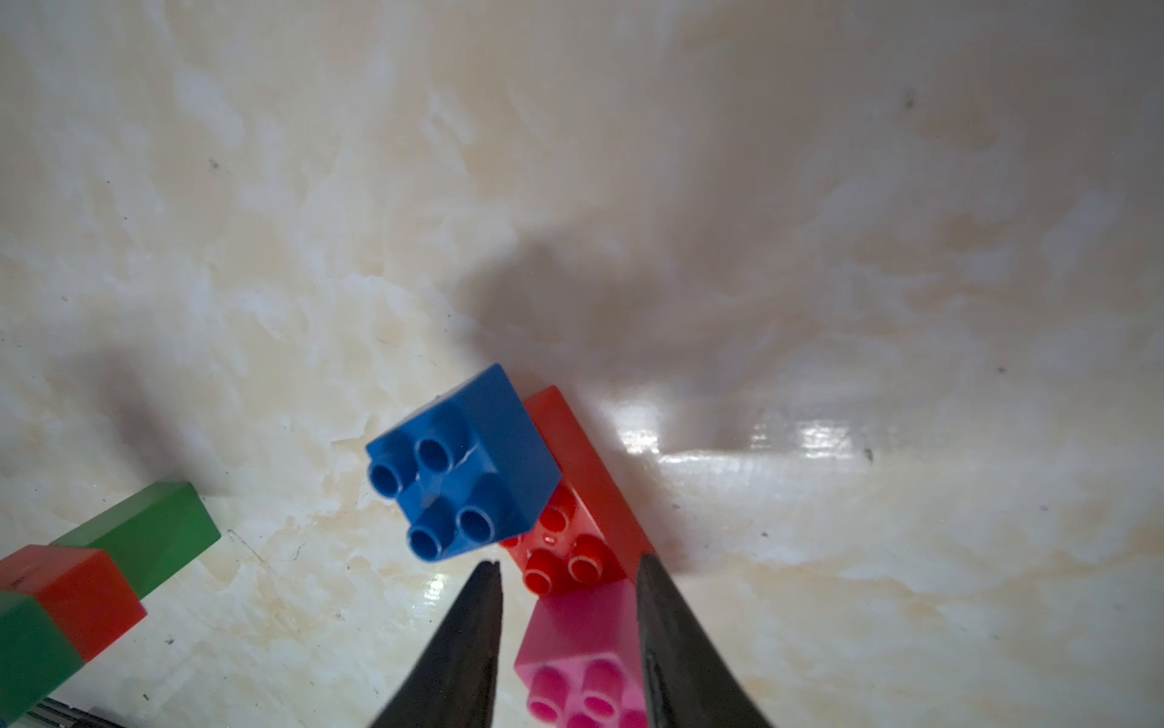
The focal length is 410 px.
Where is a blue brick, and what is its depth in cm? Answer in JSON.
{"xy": [467, 468], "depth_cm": 9.0}
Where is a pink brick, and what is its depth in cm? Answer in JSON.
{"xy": [579, 665], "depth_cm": 9.7}
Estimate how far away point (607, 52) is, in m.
0.089
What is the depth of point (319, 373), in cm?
14.7
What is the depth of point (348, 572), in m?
0.185
